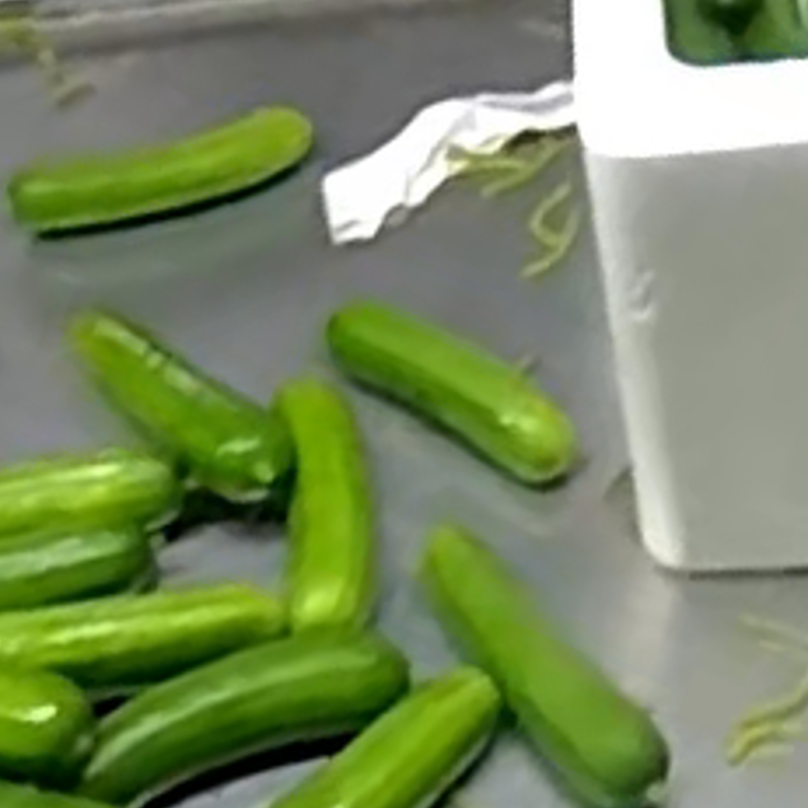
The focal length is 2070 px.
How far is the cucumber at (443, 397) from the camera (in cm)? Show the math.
Endpoints: (332, 311), (579, 461)
Actual size ≈ 10.5 cm
Apparent size = √((579 − 332)² + (461 − 311)²) = 289 px
Distance = focal length × actual size / apparent size = 2070 × 10.5 / 289 = 75.2 cm
